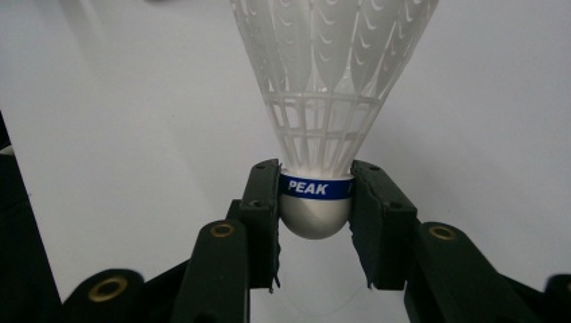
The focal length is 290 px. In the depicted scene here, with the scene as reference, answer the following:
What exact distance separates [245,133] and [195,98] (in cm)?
5.8

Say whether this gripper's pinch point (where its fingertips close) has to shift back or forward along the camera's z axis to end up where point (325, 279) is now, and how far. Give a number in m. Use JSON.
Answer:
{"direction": "forward", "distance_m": 0.079}

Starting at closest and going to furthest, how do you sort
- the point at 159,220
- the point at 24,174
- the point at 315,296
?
the point at 315,296, the point at 159,220, the point at 24,174

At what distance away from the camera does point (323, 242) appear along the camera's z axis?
0.655 feet

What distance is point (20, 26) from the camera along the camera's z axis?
309 millimetres

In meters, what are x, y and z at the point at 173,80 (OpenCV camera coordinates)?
(-0.101, -0.073, 0.264)

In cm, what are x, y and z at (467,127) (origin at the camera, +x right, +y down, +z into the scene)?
(13.8, -2.6, 21.9)

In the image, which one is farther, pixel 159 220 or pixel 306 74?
pixel 159 220

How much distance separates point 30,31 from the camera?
30.5 cm

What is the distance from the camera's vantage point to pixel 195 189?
22.4cm

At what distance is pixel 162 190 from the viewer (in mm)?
227

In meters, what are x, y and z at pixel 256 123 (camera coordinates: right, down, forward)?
(-0.023, -0.031, 0.239)

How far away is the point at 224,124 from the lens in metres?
0.241

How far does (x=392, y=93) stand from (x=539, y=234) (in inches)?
5.39

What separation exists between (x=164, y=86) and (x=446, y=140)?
0.238m

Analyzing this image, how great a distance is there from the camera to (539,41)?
0.799 ft

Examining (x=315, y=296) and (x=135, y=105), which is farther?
(x=135, y=105)

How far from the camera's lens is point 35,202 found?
236 mm

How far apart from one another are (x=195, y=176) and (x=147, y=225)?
0.050 meters

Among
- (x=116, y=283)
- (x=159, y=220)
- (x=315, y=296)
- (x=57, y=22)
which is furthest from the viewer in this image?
(x=57, y=22)

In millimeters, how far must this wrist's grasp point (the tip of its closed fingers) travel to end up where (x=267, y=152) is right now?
119

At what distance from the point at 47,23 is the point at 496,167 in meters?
0.439

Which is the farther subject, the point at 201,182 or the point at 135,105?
the point at 135,105

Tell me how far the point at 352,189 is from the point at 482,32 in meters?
0.254

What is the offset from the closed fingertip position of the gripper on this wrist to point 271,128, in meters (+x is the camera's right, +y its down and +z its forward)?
(-0.020, -0.033, 0.123)

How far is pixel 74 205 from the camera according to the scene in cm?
23.1

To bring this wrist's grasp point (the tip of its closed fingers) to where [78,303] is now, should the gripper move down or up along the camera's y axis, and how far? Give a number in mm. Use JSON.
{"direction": "down", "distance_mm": 18}
